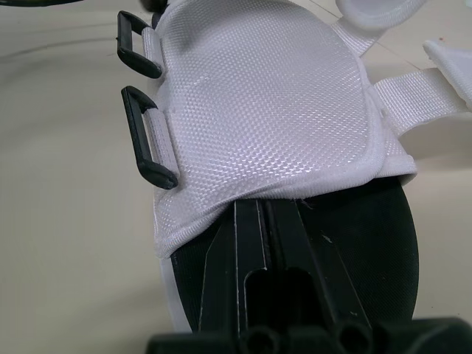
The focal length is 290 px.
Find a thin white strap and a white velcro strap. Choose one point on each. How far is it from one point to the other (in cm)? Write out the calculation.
Thin white strap: pixel (359, 40), depth ≈ 13.1 cm
White velcro strap: pixel (418, 97), depth ≈ 11.4 cm
Offset across the image ≈ 3.5 cm
Depth offset = 13.1 - 11.4 = 1.7 cm
Straight-line distance = √(offset across the image² + depth offset²) = √(3.5² + 1.7²) = 3.9 cm
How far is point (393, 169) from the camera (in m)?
0.096
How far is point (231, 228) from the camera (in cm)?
6.9
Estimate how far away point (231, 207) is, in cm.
7.7
